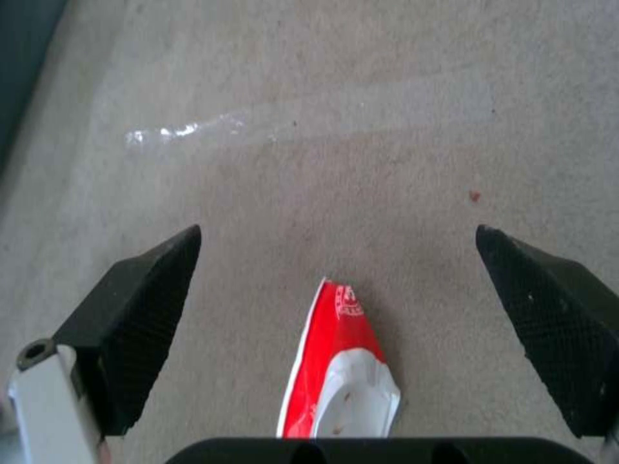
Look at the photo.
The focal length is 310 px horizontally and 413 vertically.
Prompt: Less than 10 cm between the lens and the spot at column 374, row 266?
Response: no

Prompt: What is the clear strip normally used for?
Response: sticking or sealing things

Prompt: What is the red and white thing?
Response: a crumpled wrapper

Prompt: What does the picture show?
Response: A crumpled red and white wrapper lies on a greyish-brown surface between the black fingers of a gripper, with a strip of clear tape stuck further back.

